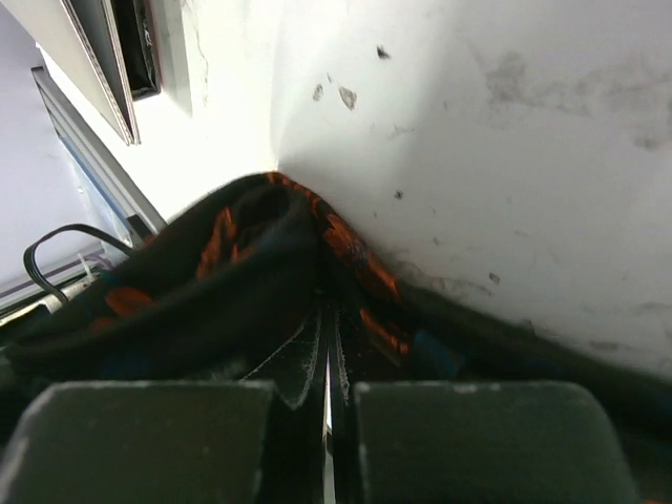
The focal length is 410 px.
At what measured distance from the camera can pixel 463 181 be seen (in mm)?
88

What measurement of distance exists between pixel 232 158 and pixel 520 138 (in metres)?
0.120

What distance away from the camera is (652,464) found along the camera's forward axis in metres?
0.079

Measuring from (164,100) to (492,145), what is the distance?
0.547 ft

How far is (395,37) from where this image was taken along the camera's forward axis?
8.4cm

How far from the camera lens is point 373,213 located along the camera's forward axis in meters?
0.116

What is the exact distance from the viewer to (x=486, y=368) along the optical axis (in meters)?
0.099

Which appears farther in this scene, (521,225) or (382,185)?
(382,185)

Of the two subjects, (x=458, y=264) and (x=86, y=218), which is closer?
(x=458, y=264)

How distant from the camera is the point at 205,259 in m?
0.108

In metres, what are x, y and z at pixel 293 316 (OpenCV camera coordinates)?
(-0.011, 0.017, 0.111)

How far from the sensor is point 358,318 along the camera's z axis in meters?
0.117

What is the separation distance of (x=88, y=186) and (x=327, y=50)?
1.454 feet

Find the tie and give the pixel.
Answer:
(253, 264)

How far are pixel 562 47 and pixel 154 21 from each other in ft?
0.518

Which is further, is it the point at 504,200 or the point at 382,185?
the point at 382,185

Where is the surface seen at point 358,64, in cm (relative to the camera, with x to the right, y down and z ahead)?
(0.6, -4.4, 9.5)

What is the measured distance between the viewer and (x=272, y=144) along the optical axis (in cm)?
13.9
